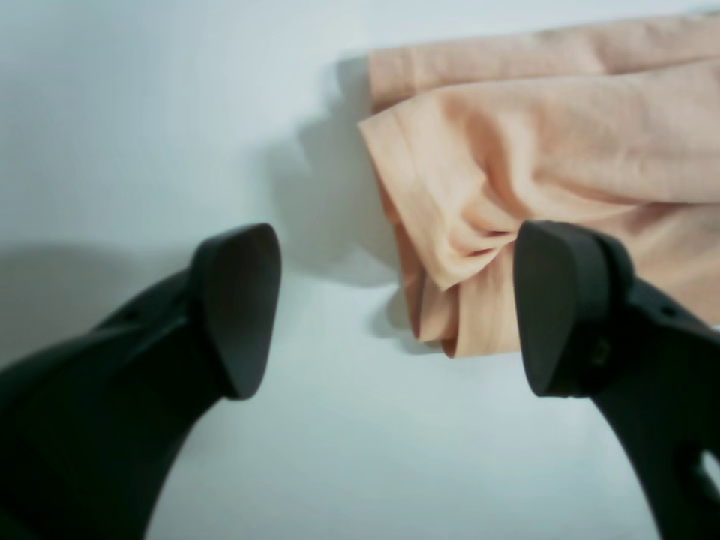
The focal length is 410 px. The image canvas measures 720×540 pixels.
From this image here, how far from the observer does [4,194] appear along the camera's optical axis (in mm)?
216

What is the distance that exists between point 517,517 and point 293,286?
0.513 ft

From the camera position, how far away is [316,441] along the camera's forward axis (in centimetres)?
20.1

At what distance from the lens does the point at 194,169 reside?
206 millimetres

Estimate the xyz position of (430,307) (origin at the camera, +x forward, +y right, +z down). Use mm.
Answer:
(176, 31, 17)

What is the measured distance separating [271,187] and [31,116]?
0.122 meters

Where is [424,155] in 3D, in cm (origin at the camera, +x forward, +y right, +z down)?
(15.3, 2.5, -4.3)

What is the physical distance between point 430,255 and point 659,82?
0.367 feet

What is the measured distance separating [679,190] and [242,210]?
0.191m

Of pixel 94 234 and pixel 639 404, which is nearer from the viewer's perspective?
pixel 639 404

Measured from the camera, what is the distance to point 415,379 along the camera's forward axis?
0.195 metres

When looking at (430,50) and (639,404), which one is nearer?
(639,404)

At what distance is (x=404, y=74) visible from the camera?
0.185 metres

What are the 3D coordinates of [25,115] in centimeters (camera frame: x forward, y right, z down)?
(21.5, -16.1, -7.5)

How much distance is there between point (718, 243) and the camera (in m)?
0.176

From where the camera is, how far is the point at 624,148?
5.81 inches

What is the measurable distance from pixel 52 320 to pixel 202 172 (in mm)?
102

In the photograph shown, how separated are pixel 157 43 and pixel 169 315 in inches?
7.27

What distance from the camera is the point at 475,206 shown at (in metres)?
0.157

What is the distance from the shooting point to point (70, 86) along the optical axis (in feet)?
0.699
